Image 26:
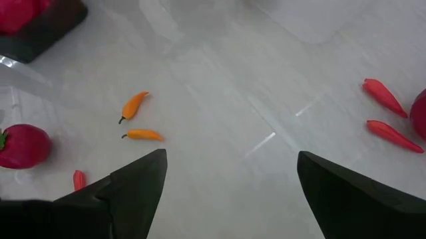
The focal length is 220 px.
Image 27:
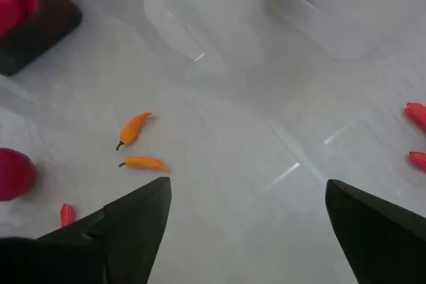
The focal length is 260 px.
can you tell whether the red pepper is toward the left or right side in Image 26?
Right.

